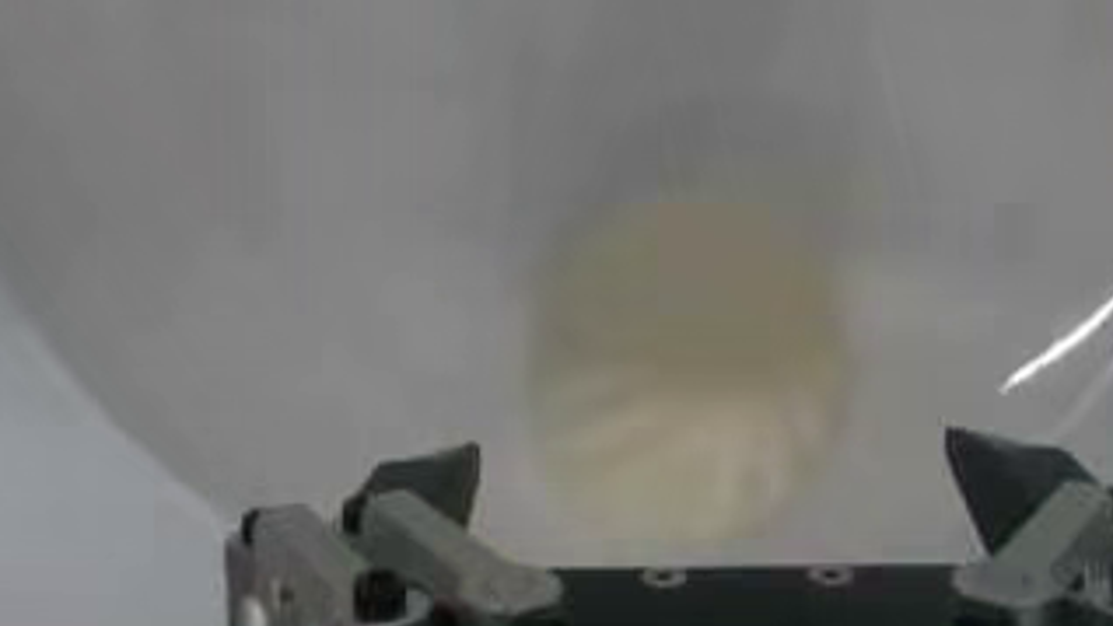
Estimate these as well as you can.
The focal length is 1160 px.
Q1. What gripper opening do I need for the bun (centimeters)?
A1. 8.3 centimeters, roughly.

